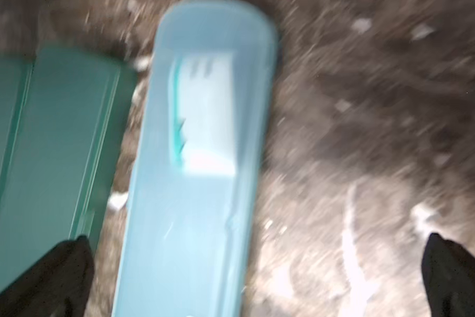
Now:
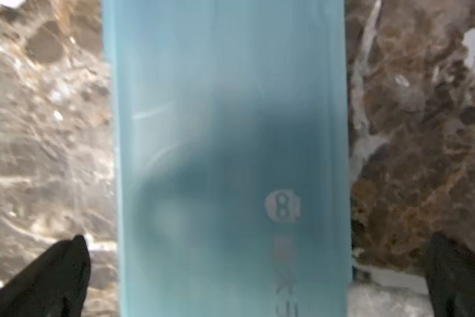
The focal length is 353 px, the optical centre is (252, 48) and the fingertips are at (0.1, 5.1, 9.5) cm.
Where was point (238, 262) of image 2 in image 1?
out of view
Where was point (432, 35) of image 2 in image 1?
[393, 209]
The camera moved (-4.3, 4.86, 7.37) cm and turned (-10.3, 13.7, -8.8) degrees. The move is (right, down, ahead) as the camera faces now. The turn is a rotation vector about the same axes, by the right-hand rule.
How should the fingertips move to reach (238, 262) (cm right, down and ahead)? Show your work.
Same point in image 1: out of view, so can't triangulate
Depth by eye ≈ 10.0 cm
Right of the camera ≈ -0.4 cm
Down from the camera ≈ 5.7 cm
From the fingertips = (right, down, depth) - fingertips = (-0.4, 5.7, 10.0) - (0.1, 5.1, 9.5) = (-0.5, 0.6, 0.5) cm
Between the fingers? yes
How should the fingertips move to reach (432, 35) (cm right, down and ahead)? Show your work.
Same point in image 1: (393, 209)
Lens distortion: small
Without the rotation = (393, 209) rotated by (10.3, -13.7, 8.8) degrees = (278, 142)
Shift in x = 278 - 432 = -154 px
Pixels from centre = 278 - 252 = 26 px
Depth = (focal length * move right - pixels from centre * move ahead) / shift = (353 * (-4.3) - 26 * 7.37) / (-154) = (-1517.9 - 191.62) / (-154) = -1709.52 / (-154) = 11.1 cm
Right of the camera = (x - centre x) * depth / focal length = (432 - 252) * 11.1 / 353 = 5.7 cm
Down from the camera = (y - centre y) * depth / focal length = (35 - 48) * 11.1 / 353 = -0.4 cm
From the fingertips = (right, down, depth) - fingertips = (5.7, -0.4, 11.1) - (0.1, 5.1, 9.5) = (5.6, -5.5, 1.6) cm
Between the fingers? no
